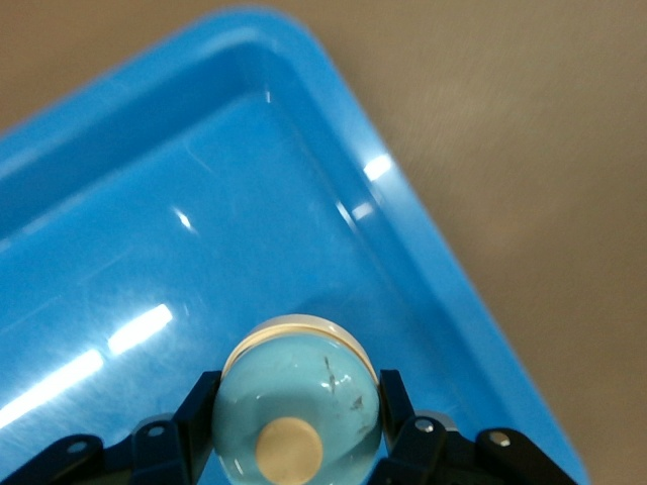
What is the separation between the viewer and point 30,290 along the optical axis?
0.596 feet

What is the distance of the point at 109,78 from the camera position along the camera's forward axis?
0.504ft

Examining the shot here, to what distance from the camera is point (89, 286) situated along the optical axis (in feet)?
0.597

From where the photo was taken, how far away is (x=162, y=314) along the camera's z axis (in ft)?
0.596

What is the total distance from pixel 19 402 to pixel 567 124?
29.2 centimetres

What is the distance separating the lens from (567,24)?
0.629 feet

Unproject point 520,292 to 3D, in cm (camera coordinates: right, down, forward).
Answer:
(9.3, 2.3, 18.6)

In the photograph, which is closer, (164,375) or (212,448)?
(212,448)

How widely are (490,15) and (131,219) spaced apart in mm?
201

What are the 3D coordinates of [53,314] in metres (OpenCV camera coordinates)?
(-0.128, 0.033, 0.181)

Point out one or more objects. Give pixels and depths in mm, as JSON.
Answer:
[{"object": "light blue dome bell", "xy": [298, 404], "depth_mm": 123}]

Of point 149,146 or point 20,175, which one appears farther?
point 149,146

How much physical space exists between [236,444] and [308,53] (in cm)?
14.9

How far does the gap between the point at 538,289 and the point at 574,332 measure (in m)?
0.027

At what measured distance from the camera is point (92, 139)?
162 mm

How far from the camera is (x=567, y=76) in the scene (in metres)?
0.191

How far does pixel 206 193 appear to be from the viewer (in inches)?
7.26

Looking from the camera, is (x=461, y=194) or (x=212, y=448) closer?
(x=212, y=448)
